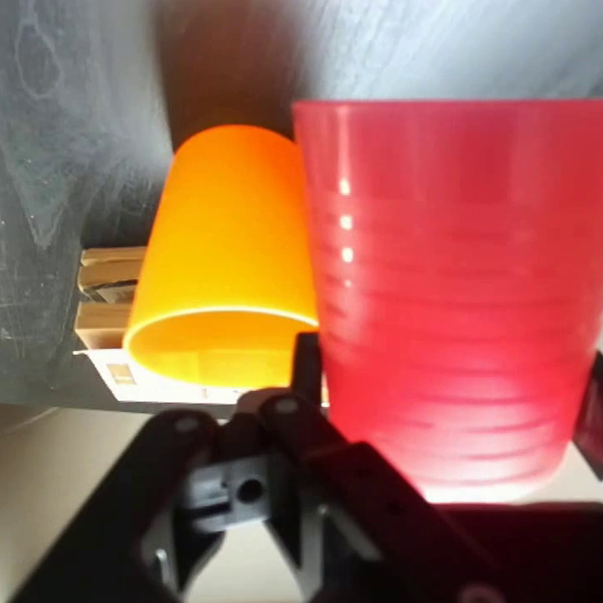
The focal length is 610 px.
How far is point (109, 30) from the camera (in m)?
0.20
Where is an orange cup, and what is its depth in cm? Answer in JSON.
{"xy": [224, 300], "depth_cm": 18.7}
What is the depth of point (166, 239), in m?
0.21
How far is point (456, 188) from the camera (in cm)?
10.6
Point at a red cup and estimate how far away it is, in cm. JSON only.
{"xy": [473, 195], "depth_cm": 10.6}
